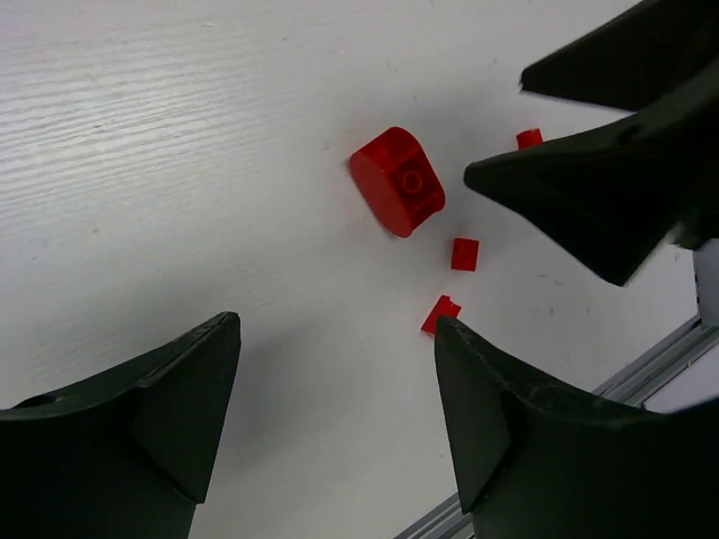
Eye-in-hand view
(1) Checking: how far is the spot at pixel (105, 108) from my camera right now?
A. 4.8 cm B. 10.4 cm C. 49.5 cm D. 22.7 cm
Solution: D. 22.7 cm
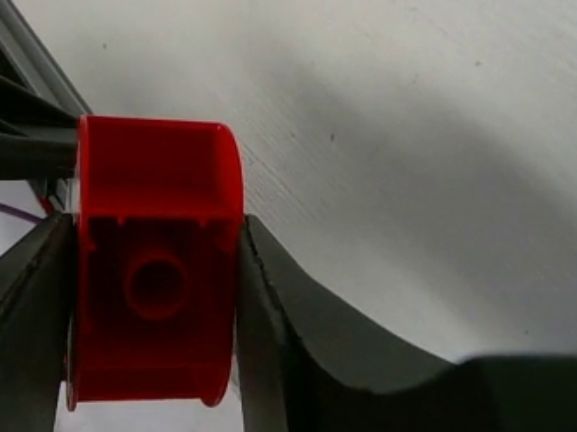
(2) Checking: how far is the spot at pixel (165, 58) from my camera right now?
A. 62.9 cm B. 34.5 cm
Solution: B. 34.5 cm
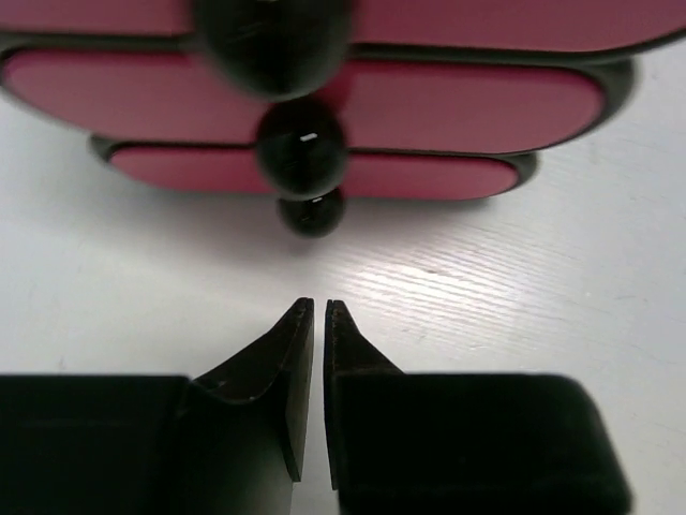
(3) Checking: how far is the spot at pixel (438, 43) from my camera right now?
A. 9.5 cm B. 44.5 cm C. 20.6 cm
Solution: A. 9.5 cm
